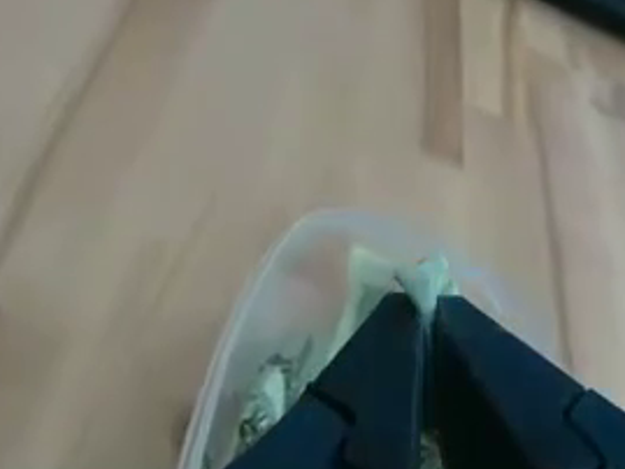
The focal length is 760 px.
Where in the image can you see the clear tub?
(298, 328)

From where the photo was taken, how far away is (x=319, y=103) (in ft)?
1.112

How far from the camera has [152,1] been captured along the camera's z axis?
342 mm

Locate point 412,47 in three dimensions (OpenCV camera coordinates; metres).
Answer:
(0.054, -0.100, 0.399)

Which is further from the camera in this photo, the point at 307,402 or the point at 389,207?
the point at 389,207

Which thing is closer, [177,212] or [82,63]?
[177,212]

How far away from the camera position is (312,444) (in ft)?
0.214

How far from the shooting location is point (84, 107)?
286mm

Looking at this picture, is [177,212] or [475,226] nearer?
[177,212]

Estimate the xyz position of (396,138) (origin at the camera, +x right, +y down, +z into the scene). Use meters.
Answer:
(0.039, -0.044, 0.345)

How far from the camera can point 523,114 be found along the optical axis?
39.8cm

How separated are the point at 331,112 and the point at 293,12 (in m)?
0.071

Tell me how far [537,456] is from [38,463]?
0.562 ft

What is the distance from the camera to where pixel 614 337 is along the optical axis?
315 mm

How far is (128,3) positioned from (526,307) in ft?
0.704

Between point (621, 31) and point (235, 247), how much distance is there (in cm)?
36.5

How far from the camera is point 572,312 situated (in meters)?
0.314

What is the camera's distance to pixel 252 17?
36.1 centimetres
